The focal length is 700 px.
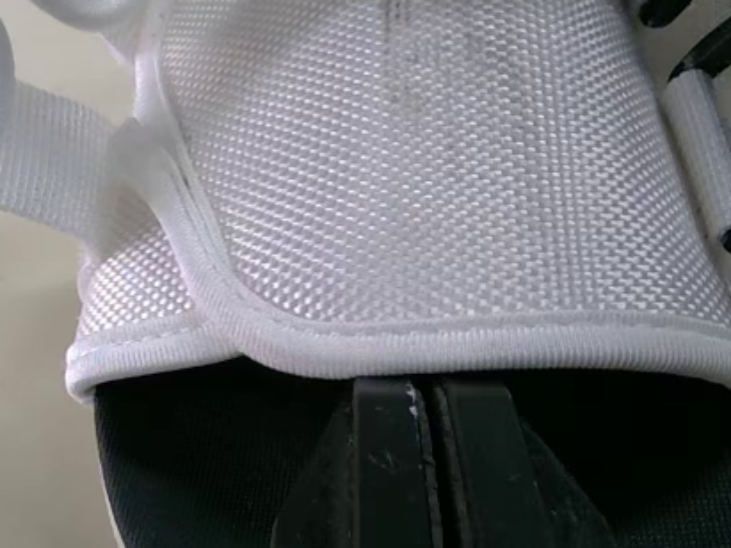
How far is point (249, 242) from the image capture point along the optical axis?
99 mm

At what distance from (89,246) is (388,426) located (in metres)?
0.067

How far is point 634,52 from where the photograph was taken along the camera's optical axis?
11.6 cm

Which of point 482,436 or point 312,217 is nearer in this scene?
point 482,436

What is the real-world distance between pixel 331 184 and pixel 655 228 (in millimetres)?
45

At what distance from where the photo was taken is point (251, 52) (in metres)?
0.116

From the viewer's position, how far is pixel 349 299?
0.089m

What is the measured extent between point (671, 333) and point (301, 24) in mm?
73

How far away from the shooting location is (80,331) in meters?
0.111

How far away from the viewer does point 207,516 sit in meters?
0.098

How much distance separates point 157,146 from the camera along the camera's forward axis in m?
0.113

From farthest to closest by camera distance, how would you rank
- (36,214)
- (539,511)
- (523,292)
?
1. (36,214)
2. (523,292)
3. (539,511)

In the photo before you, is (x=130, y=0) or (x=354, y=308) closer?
(x=354, y=308)

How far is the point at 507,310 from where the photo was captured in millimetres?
85

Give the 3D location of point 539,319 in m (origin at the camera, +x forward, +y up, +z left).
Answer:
(0.085, -0.006, -0.021)

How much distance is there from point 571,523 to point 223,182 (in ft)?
0.227

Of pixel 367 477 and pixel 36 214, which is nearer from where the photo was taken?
pixel 367 477

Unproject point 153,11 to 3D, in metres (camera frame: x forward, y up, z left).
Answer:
(0.129, 0.048, 0.039)

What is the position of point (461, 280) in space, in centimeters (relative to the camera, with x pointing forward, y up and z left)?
(8.8, -0.1, -1.2)

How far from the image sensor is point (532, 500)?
6.3 cm

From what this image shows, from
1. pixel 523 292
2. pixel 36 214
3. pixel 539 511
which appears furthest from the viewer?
pixel 36 214

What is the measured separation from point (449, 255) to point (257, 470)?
0.140 ft

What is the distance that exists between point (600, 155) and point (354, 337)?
0.045 metres
